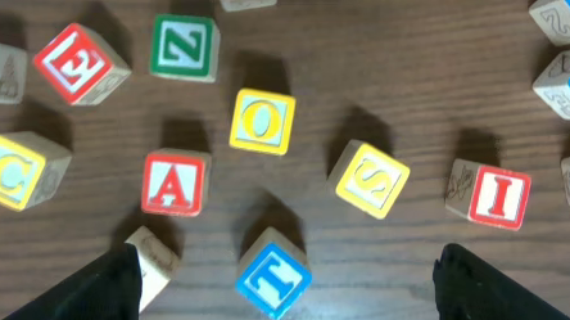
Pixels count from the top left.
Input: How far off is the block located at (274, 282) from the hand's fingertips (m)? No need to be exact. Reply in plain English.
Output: The block located at (274, 282) sits 0.13 meters from the gripper's fingertips.
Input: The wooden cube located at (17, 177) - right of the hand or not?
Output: no
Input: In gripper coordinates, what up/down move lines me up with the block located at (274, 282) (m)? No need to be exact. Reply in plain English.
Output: The gripper's vertical error to the block located at (274, 282), expressed in its own frame, is 0.09 meters down.
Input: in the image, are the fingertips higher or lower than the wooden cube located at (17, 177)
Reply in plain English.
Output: In the image, the fingertips appear lower than the wooden cube located at (17, 177).
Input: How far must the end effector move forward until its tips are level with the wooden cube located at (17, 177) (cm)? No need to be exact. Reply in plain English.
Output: Looking down the gripper's axis, the fingertips are behind the wooden cube located at (17, 177) by 10 centimeters.
